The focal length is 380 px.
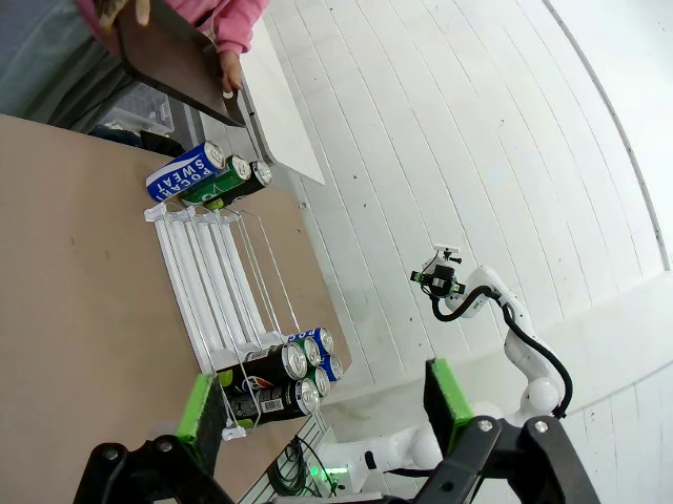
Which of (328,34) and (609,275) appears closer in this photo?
(609,275)

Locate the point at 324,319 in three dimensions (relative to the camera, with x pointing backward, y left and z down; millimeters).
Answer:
(-1083, 33, 180)

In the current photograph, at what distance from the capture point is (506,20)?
182.5 centimetres

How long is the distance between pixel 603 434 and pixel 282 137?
2.387 meters

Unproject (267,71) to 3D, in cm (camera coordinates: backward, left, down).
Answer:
(-146.7, 28.9, -78.3)

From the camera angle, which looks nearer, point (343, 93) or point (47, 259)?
point (47, 259)

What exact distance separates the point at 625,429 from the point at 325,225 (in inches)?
89.32

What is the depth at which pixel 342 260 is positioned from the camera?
219.9cm

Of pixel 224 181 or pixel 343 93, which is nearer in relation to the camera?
pixel 224 181

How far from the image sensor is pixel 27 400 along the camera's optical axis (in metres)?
0.269

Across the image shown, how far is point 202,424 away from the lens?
0.112 metres

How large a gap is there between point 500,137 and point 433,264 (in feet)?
4.233

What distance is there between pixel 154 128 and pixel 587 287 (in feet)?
8.400

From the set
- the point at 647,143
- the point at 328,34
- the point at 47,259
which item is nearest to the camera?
the point at 47,259

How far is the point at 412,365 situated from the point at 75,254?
1965 mm

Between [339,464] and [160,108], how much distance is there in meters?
2.071

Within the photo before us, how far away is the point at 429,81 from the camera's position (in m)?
1.988

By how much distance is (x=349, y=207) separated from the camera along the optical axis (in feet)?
7.106

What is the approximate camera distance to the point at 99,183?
0.461 m

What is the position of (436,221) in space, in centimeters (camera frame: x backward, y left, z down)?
(-203.4, -55.2, -19.7)

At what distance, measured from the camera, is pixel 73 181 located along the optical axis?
41.3cm

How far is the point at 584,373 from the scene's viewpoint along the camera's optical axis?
176.9 cm

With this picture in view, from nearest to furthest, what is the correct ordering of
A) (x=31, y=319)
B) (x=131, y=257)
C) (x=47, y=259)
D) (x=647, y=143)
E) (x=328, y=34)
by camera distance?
(x=31, y=319)
(x=47, y=259)
(x=131, y=257)
(x=647, y=143)
(x=328, y=34)
